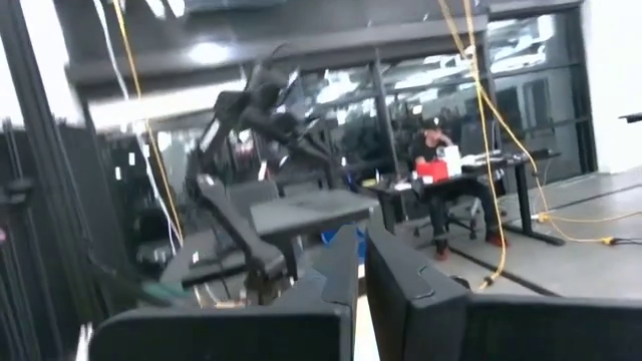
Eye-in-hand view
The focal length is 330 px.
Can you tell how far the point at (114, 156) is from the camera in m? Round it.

3.2 meters.

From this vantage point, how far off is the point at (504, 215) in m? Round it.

3.5 meters from the camera.

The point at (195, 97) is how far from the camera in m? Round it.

The depth is 3.3 meters.

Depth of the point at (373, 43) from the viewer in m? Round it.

It's 3.6 meters away.

